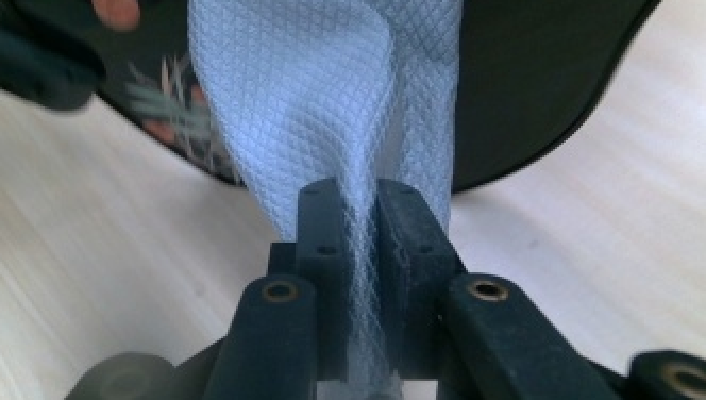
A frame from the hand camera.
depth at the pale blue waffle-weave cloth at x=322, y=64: 10cm
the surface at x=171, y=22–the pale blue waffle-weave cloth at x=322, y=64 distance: 7cm
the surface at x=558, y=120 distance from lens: 17cm
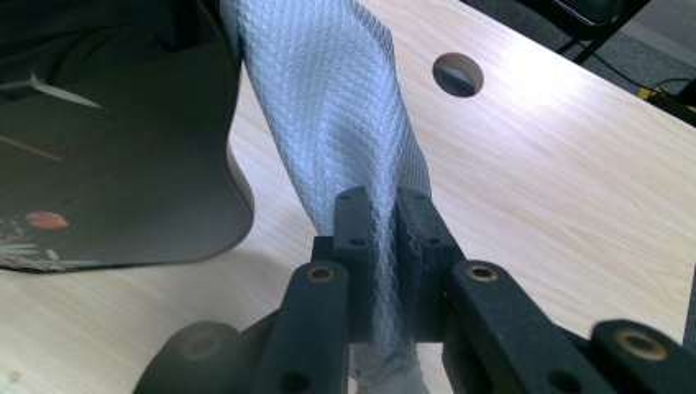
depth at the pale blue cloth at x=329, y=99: 11cm
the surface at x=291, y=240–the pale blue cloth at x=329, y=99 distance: 17cm
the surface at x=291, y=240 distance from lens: 26cm
